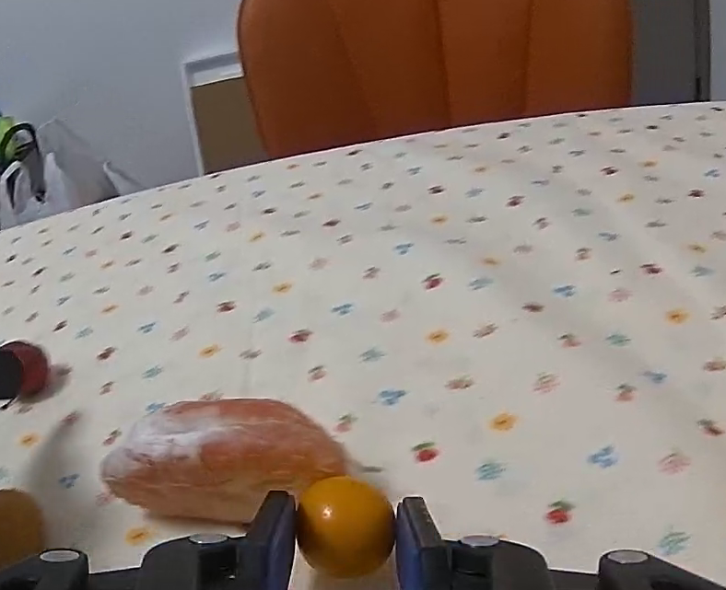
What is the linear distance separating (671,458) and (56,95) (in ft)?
6.426

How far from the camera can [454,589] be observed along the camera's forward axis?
9.3cm

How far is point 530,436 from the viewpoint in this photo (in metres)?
0.199

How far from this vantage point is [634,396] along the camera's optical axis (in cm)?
19.7

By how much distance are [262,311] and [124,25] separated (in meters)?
1.670

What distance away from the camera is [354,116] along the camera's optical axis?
0.872 metres

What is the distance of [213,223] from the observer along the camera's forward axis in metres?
0.364

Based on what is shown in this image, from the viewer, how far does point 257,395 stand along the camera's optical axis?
0.240m

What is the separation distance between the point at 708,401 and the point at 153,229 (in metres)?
0.301

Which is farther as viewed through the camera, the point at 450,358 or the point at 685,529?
the point at 450,358

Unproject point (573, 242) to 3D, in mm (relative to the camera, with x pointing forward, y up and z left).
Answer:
(278, 23, -88)

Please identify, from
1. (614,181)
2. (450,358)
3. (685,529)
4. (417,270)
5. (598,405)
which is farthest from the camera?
(614,181)

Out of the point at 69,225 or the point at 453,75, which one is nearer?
the point at 69,225

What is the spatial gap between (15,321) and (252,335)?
0.488 feet

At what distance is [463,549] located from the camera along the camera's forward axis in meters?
0.099

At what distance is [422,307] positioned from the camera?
0.867 ft

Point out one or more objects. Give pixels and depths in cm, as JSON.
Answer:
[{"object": "small yellow-orange fruit", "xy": [345, 526], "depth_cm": 12.4}, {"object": "brownish-yellow fruit", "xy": [4, 525], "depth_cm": 18.4}, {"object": "wrapped peeled segment", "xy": [229, 456], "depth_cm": 17.3}]

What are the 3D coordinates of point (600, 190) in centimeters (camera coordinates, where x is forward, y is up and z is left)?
(31.2, 5.1, -11.2)
